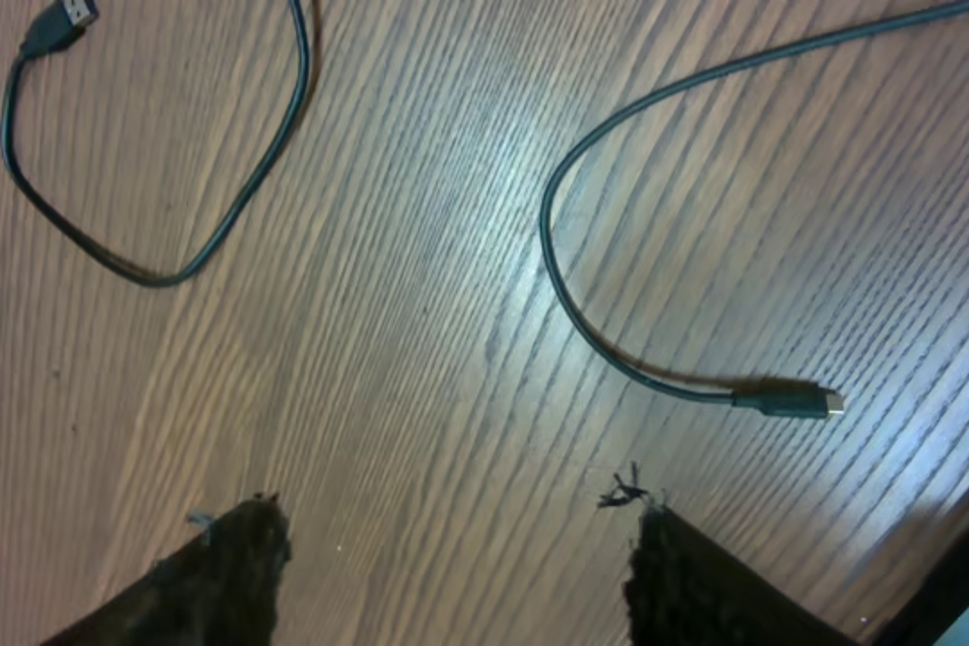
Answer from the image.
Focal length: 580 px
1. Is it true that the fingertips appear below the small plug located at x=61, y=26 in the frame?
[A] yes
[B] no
A
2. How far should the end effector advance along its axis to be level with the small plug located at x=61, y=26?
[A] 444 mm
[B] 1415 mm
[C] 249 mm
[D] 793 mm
C
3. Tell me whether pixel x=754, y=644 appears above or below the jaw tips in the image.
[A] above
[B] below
B
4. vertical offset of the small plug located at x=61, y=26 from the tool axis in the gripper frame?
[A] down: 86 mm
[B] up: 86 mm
B
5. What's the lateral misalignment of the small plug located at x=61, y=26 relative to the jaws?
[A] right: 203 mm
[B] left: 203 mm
B
